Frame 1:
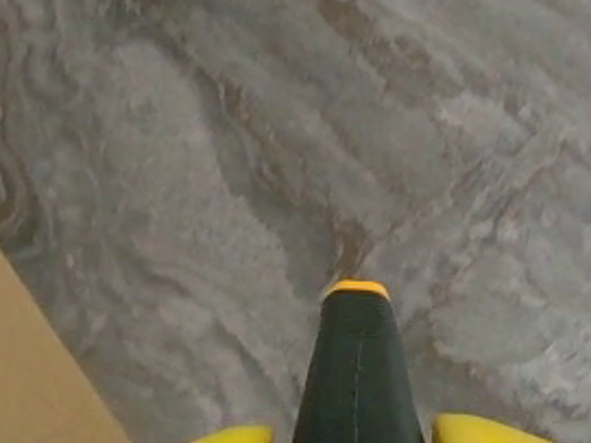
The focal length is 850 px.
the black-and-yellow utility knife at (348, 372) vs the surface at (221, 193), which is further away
The surface at (221, 193)
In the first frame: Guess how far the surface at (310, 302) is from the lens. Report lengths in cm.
40.4 cm
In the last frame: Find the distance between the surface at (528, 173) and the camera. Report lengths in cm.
47.0 cm
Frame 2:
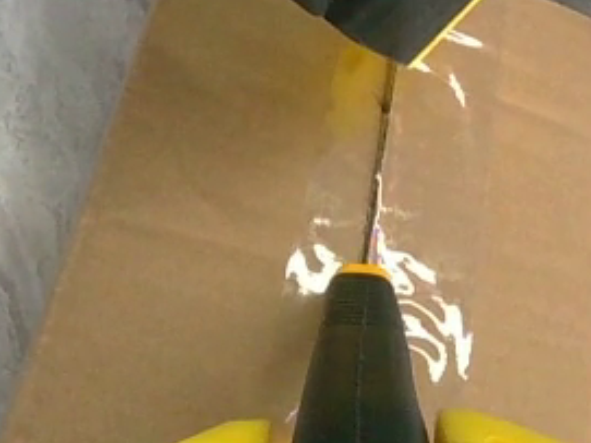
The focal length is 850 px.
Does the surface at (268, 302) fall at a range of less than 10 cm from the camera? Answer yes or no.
No
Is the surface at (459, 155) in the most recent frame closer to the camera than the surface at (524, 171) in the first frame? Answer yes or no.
Yes
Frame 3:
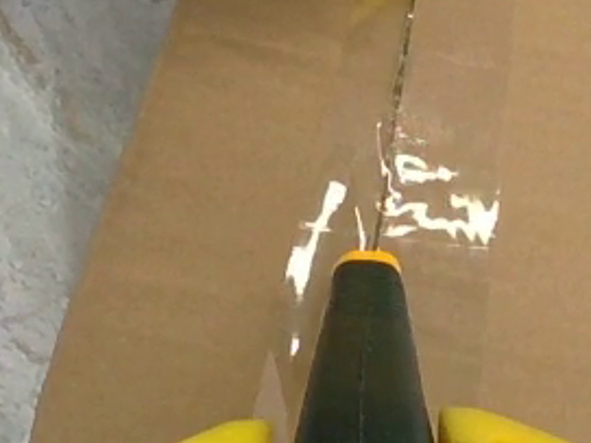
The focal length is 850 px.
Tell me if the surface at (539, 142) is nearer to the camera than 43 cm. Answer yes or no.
Yes
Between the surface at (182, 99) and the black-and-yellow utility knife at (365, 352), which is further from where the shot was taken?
The surface at (182, 99)
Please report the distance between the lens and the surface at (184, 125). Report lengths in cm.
20.8 cm
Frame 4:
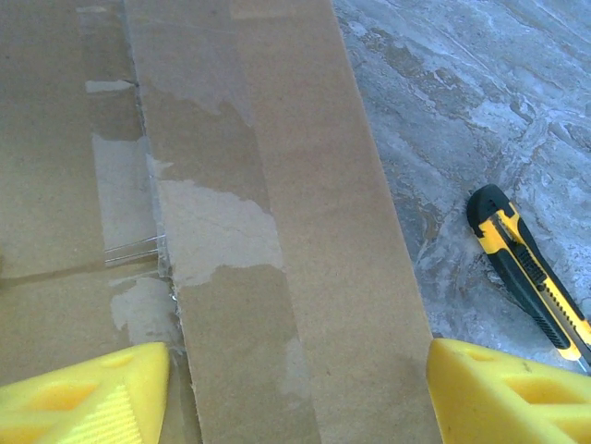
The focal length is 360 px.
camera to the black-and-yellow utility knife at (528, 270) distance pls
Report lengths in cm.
27.2 cm
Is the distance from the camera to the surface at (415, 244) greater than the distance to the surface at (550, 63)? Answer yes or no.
No
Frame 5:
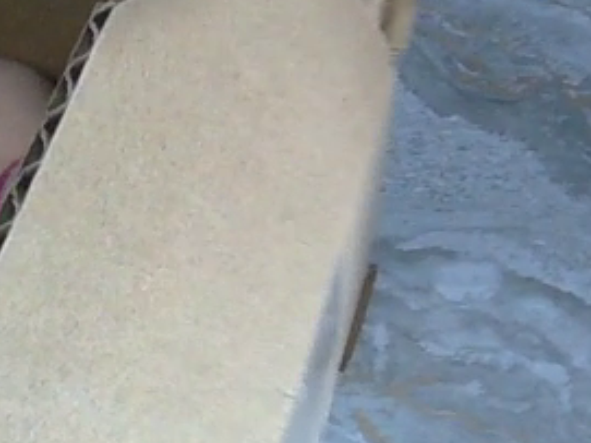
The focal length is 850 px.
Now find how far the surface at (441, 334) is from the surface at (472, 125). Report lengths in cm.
8.3 cm
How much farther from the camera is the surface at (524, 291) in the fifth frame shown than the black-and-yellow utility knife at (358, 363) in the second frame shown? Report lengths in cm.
21.0 cm
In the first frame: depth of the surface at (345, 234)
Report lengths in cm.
42.4 cm
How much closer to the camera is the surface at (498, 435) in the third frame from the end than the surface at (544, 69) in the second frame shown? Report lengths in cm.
15.7 cm
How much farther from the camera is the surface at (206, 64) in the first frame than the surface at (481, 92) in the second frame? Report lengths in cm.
22.2 cm
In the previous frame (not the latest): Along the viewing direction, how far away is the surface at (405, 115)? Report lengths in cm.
30.6 cm
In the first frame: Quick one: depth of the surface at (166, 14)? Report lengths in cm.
45.6 cm
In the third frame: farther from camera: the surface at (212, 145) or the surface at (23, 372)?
The surface at (23, 372)
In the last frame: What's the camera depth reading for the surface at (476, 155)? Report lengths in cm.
32.3 cm
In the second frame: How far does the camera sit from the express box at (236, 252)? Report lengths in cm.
19.0 cm
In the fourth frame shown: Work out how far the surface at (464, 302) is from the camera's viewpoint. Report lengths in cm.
27.7 cm
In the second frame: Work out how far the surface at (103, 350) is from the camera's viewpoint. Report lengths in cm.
17.9 cm
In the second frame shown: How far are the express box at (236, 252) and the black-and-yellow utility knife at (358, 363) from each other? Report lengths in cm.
9.7 cm
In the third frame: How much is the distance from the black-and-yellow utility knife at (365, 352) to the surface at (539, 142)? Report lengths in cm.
12.9 cm
